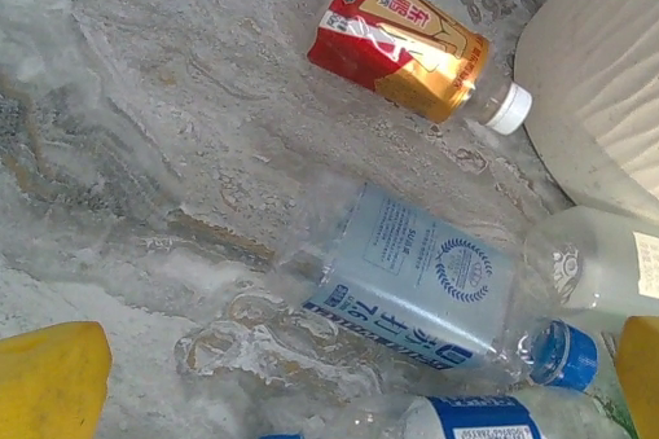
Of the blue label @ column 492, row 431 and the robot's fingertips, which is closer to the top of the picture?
The robot's fingertips.
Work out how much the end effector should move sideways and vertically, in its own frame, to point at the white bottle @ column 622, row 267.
13.1 cm to the right, then 8.6 cm down.
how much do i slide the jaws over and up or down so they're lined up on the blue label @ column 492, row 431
5.4 cm to the right, then 11.4 cm down.
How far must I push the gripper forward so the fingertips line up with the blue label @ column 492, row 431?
6.6 cm.
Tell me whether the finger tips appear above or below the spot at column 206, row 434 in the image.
Above.
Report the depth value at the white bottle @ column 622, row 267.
25.1 cm.
